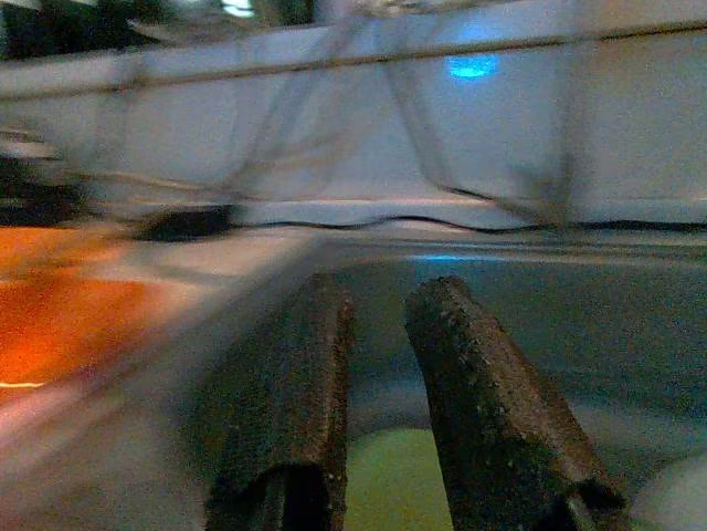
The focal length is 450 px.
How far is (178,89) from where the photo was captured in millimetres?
575

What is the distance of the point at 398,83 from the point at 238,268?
26.5 centimetres

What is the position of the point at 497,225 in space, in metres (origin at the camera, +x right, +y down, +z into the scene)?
(0.165, -0.037, 0.488)

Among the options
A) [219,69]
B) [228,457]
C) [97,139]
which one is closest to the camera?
[228,457]

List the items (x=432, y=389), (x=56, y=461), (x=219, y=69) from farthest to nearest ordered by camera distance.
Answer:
1. (x=219, y=69)
2. (x=56, y=461)
3. (x=432, y=389)

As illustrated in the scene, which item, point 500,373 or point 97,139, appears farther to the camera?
point 97,139

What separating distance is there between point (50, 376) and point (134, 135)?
477 millimetres

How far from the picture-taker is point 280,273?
407mm

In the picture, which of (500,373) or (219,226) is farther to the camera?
(219,226)

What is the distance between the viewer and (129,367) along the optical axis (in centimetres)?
24.0

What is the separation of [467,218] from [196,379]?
0.358 metres

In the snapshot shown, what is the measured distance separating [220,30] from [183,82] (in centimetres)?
10.0

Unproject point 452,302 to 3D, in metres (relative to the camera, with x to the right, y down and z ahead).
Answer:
(0.019, 0.008, 0.083)

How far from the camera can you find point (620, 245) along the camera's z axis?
1.378 feet

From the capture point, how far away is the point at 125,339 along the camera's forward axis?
270 mm

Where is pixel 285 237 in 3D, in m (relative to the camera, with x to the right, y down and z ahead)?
(-0.075, -0.026, 0.530)

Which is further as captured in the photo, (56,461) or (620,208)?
(620,208)

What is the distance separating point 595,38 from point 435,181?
8.11 inches

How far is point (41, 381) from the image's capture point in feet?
0.739

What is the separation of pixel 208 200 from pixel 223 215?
45 mm

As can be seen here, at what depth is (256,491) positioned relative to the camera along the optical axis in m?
0.057

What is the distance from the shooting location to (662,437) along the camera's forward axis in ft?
1.310

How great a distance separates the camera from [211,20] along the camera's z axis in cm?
48.8
